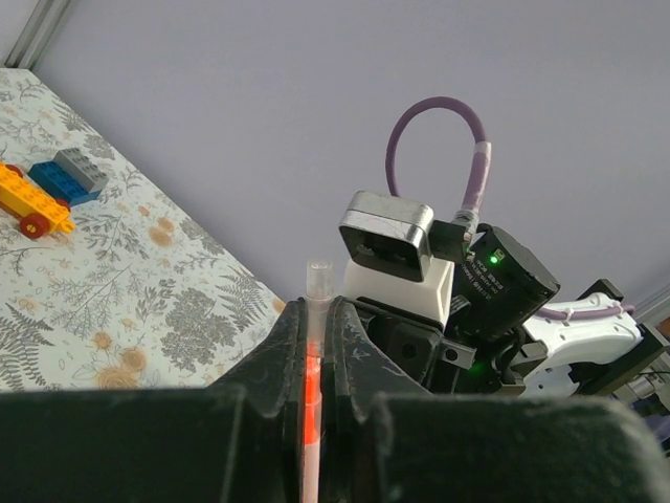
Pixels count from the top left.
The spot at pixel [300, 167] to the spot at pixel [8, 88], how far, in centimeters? About 45.4 centimeters apart.
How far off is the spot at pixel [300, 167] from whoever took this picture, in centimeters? Its depth is about 75.9 centimeters.
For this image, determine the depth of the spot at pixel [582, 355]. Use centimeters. Roughly 45.4 centimeters from the viewpoint.
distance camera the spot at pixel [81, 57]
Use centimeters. 74.5 centimeters, roughly.
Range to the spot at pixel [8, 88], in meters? Around 0.664 meters.
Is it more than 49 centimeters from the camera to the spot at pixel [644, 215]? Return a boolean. true
